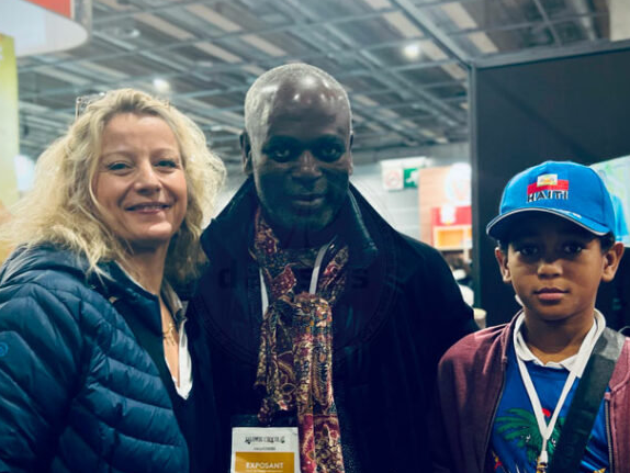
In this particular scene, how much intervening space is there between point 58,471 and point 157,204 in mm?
587

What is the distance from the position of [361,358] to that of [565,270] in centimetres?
54

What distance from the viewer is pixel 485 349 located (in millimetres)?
1702

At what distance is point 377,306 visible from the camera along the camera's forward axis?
6.33ft

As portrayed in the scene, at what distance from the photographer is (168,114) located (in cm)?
174

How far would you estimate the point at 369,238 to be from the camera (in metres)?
1.97

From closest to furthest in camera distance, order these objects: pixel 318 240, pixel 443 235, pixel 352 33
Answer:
pixel 318 240 → pixel 352 33 → pixel 443 235

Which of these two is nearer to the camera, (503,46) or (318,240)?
(318,240)

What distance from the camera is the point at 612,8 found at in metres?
5.51

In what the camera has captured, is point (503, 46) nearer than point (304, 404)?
No

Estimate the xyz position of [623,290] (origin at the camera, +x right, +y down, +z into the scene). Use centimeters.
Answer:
(125, 22, 308)

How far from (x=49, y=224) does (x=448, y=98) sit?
1356 centimetres

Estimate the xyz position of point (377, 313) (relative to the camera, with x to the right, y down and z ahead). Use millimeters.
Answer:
(157, 196, 1916)

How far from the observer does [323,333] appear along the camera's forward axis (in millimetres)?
1816

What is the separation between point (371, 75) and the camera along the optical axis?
1238 cm

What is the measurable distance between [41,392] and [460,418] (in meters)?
0.89

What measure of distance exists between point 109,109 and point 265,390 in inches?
29.6

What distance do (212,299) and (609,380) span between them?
95 centimetres

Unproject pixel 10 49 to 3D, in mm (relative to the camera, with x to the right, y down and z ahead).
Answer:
(-2664, -1628, 6574)

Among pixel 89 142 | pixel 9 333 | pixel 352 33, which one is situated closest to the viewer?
pixel 9 333

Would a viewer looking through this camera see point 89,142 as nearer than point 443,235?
Yes

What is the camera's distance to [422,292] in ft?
6.62

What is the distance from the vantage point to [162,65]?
39.2 feet
